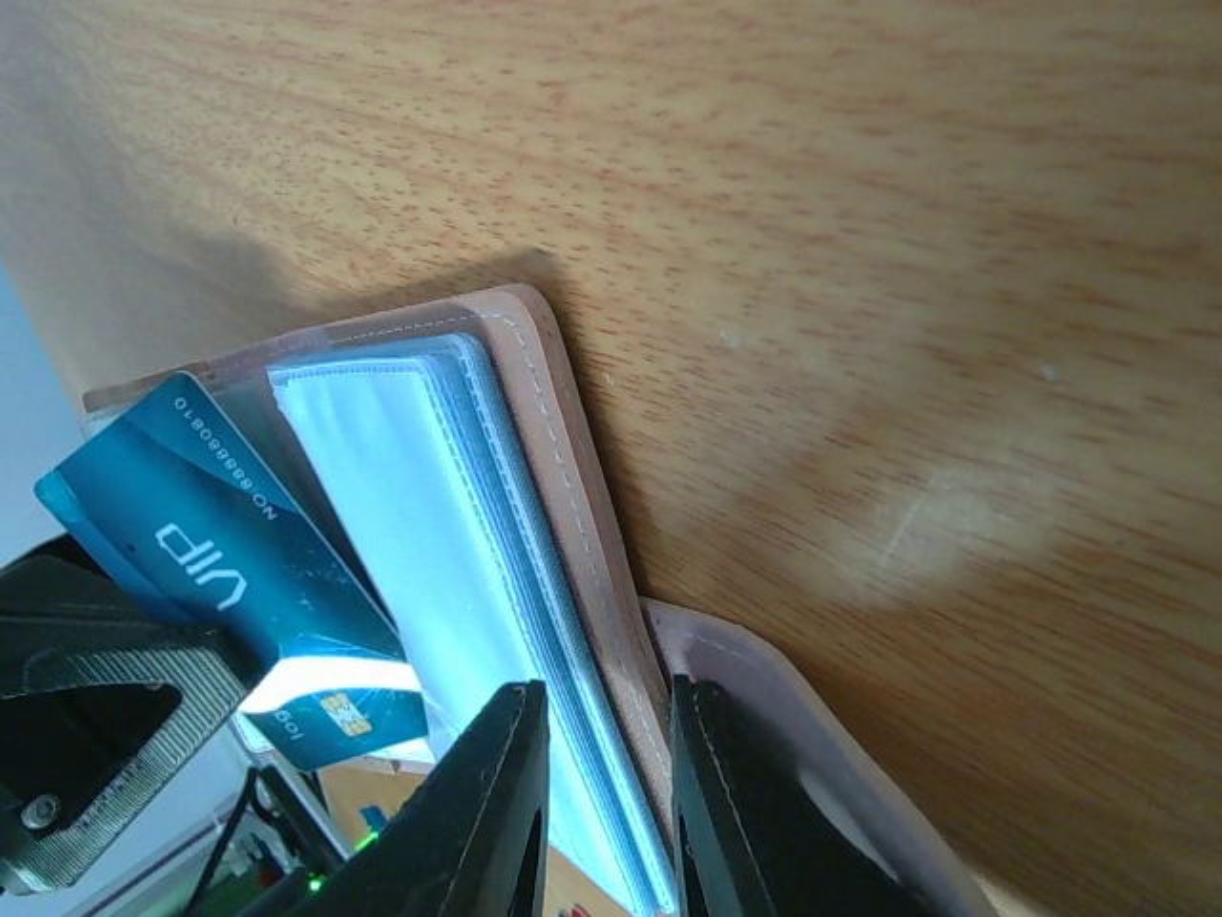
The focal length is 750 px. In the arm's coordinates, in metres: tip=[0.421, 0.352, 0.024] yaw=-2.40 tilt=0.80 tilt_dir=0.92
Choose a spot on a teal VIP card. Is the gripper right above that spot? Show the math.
Teal VIP card: pixel (191, 535)
Where the gripper would land: (632, 700)
Error right in the picture ≈ -0.094 m
Error up in the picture ≈ -0.013 m (as if seen from straight overhead; perspective puts the point's pixel above the landing spot)
Picture right, in the arm's axes = (cos(yaw), sin(yaw)) = (cos(-2.40), sin(-2.40)) = (-0.737, -0.675)
Picture up, in the arm's axes = (-sin(yaw), cos(yaw)) = (0.675, -0.737)
Move = error right * picture right + error up * picture up = -0.094 * (-0.737, -0.675) + (-0.013) * (0.675, -0.737) = (0.061, 0.073) m
Target = tip + move = (0.421, 0.352) + (0.061, 0.073) = (0.482, 0.425) m
Length of the move = sqrt(0.061^2 + 0.073^2) = 0.095 m
Lined up (within 0.02 m)? 0.095 >= 0.02, so no
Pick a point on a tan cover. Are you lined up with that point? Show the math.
Tan cover: pixel (554, 438)
Where the gripper would land: (632, 700)
Error right in the picture ≈ -0.013 m
Error up in the picture ≈ 0.035 m
Picture right, in the arm's axes = (cos(yaw), sin(yaw)) = (cos(-2.40), sin(-2.40)) = (-0.737, -0.675)
Picture up, in the arm's axes = (-sin(yaw), cos(yaw)) = (0.675, -0.737)
Move = error right * picture right + error up * picture up = -0.013 * (-0.737, -0.675) + 0.035 * (0.675, -0.737) = (0.033, -0.017) m
Target = tip + move = (0.421, 0.352) + (0.033, -0.017) = (0.454, 0.335) m
Length of the move = sqrt(0.033^2 + (-0.017)^2) = 0.037 m
Lined up (within 0.02 m)? 0.037 >= 0.02, so no
